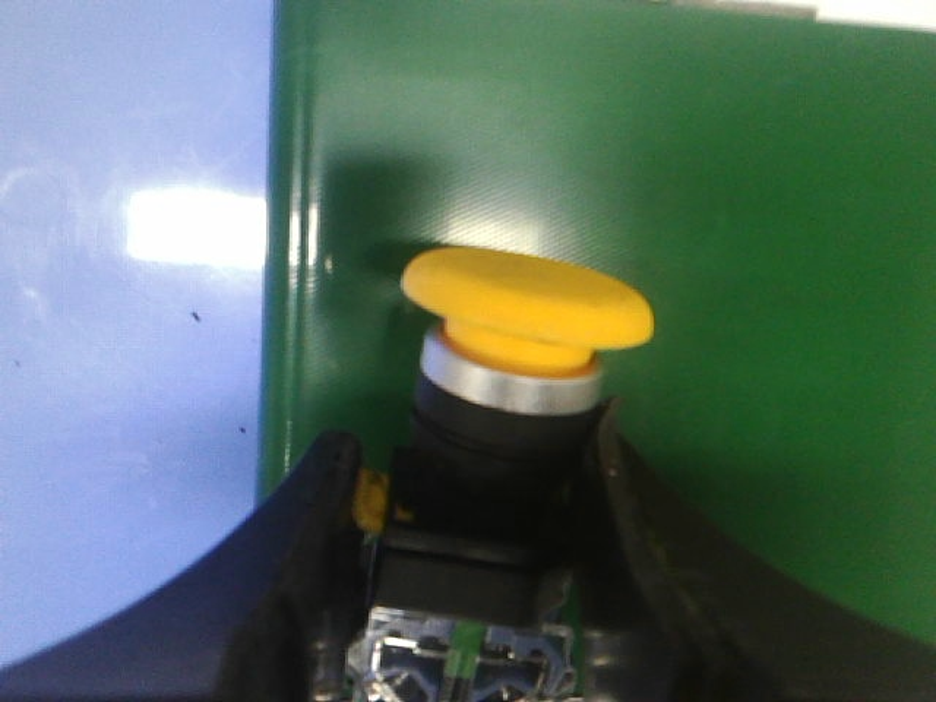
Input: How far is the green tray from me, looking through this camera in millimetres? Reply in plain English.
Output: In this image, the depth of the green tray is roughly 153 mm.
